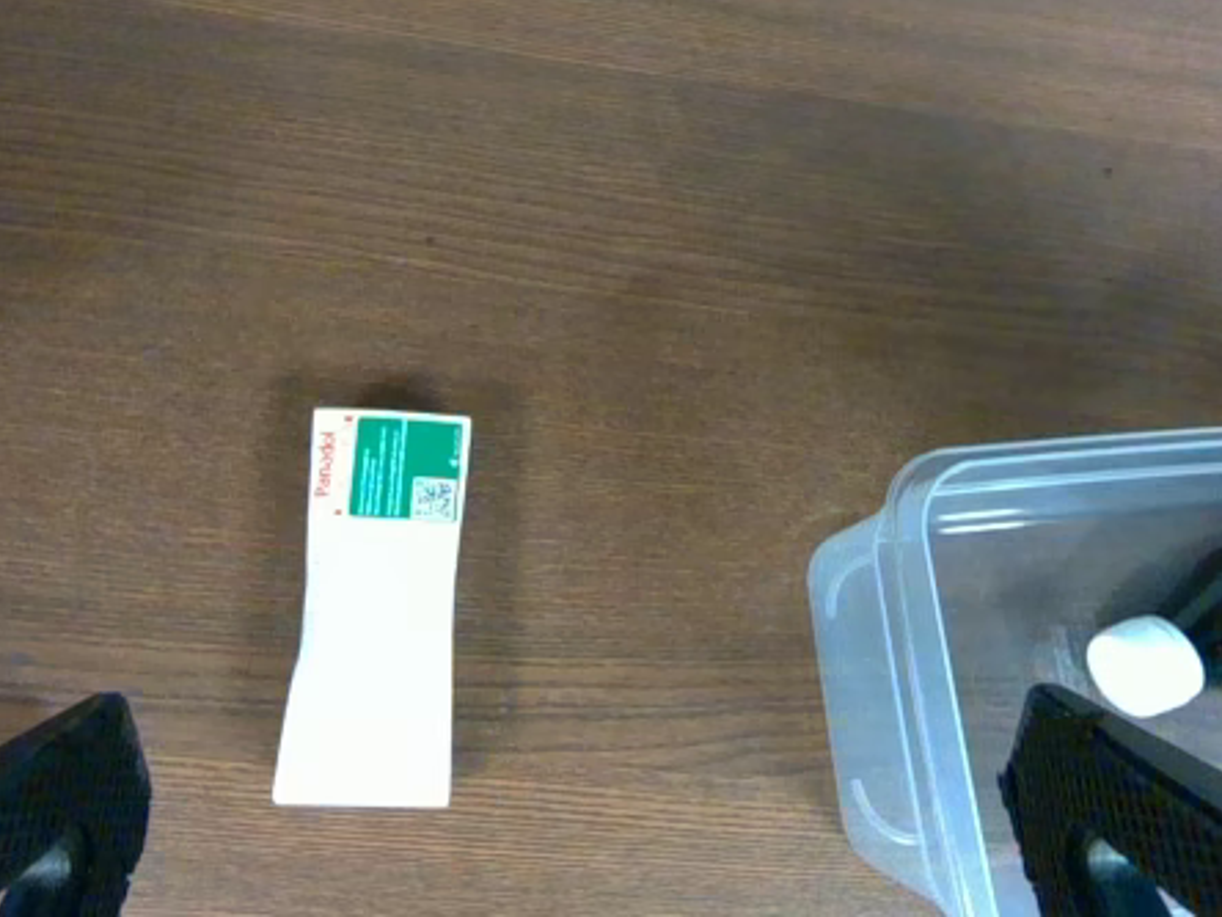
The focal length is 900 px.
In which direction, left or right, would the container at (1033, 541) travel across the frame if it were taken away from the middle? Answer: right
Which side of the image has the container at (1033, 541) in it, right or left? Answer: right
